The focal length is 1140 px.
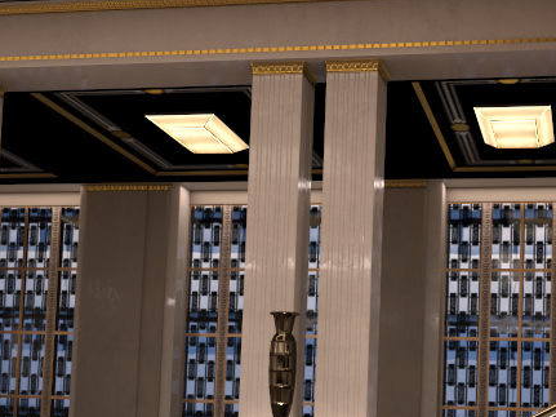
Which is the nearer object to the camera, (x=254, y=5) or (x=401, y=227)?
(x=254, y=5)

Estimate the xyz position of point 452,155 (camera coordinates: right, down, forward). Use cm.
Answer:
(314, -95, 2061)

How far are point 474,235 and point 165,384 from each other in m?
6.73

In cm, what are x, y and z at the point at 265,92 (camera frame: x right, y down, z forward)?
(-16, -155, 1580)

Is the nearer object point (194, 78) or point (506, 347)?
point (194, 78)

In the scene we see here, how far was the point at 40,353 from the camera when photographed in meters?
23.9

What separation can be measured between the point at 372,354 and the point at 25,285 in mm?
11469

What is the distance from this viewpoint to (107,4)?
16.5 m

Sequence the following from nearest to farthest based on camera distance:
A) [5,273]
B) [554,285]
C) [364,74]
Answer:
[364,74], [554,285], [5,273]

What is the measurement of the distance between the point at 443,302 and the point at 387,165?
299 centimetres

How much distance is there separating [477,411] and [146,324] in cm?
678

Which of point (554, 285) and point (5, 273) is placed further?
point (5, 273)

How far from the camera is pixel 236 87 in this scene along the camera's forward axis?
16964mm

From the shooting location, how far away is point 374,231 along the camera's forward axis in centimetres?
1513

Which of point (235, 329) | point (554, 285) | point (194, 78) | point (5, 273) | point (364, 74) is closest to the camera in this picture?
point (364, 74)

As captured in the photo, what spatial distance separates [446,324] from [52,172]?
8244mm

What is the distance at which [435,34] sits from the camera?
597 inches

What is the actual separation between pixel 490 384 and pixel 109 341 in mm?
7620

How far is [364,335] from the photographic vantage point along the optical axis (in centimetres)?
1473

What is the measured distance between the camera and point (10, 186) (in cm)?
2429

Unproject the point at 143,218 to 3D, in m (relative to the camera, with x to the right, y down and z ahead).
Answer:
(-2.67, 0.24, 23.22)

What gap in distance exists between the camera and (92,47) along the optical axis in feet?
53.9

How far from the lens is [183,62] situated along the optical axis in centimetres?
1605
